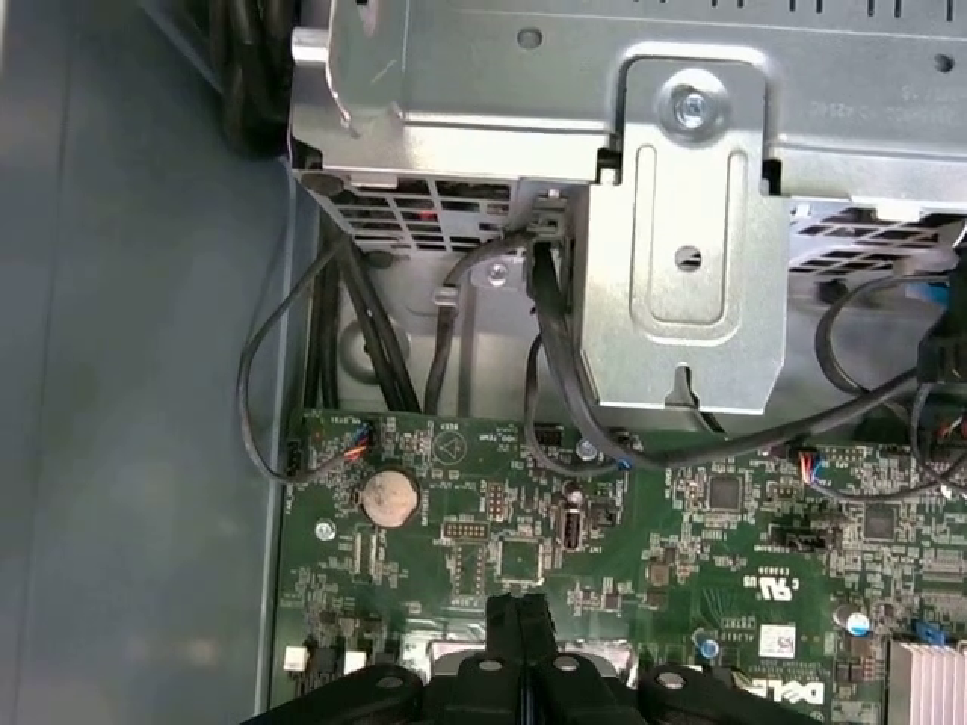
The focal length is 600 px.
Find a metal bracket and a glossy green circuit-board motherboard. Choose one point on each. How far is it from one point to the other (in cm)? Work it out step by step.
Metal bracket: pixel (683, 252), depth: about 14.1 cm
Glossy green circuit-board motherboard: pixel (653, 565), depth: about 21.8 cm
Difference in the image plane: about 10.0 cm
Depth difference = 21.8 - 14.1 = 7.7 cm
Distance = sqrt(difference in the image plane^2 + depth difference^2) = sqrt(10.0^2 + 7.7^2) = 12.6 cm
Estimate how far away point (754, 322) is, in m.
0.14
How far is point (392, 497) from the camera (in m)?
0.21
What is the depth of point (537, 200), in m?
0.16
